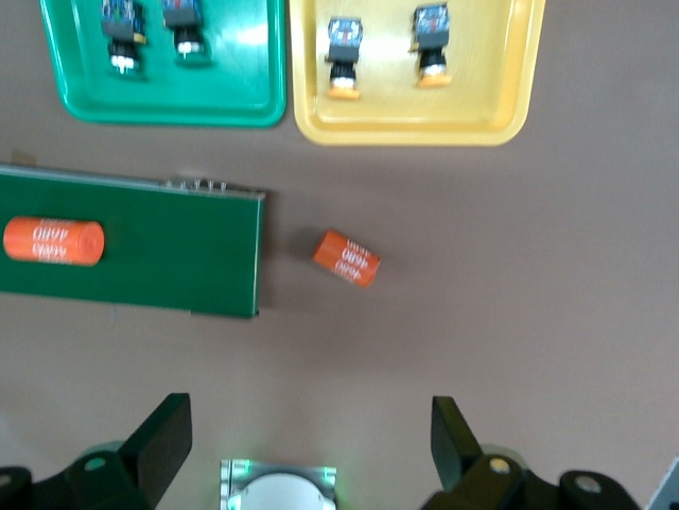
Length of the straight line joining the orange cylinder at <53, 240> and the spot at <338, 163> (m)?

~0.330 metres

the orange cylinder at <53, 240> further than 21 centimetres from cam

yes

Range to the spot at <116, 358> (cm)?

About 61.4 centimetres.

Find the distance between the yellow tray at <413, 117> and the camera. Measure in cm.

49.1 centimetres from the camera.

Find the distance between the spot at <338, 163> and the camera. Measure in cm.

About 51.1 centimetres.

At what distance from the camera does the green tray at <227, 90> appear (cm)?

47.7 centimetres from the camera.

